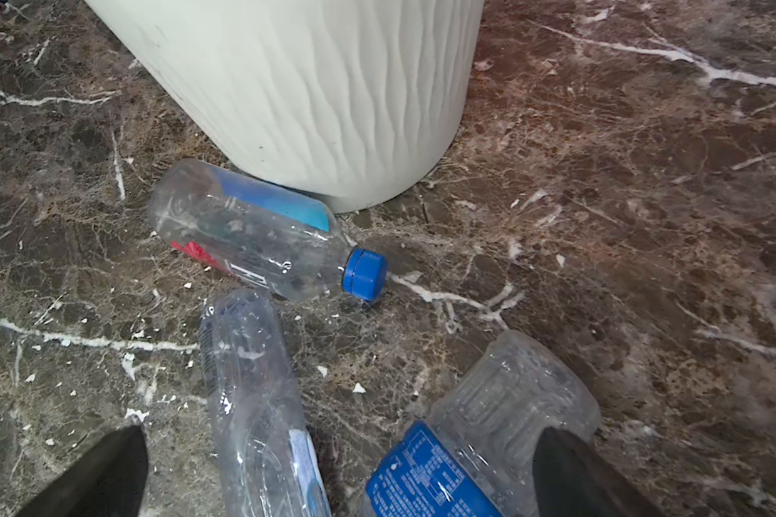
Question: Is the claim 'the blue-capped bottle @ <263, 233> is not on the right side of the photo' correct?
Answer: Yes.

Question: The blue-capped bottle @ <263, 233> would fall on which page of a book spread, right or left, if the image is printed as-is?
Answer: Left.

